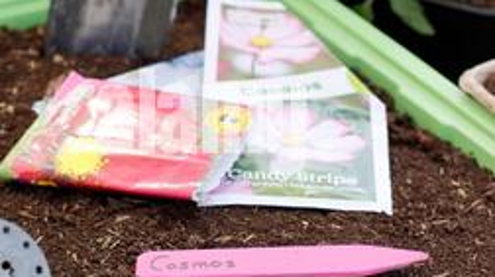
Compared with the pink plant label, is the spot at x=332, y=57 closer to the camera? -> Nope
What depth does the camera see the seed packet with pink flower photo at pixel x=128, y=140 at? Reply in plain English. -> I'd estimate 1.35 metres.
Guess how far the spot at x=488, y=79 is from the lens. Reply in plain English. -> It's 1.40 metres away.
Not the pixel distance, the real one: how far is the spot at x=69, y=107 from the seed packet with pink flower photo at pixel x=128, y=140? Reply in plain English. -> 0.05 metres
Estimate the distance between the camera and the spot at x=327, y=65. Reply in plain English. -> That's 1.44 metres.
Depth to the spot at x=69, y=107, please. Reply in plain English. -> Approximately 1.37 metres.
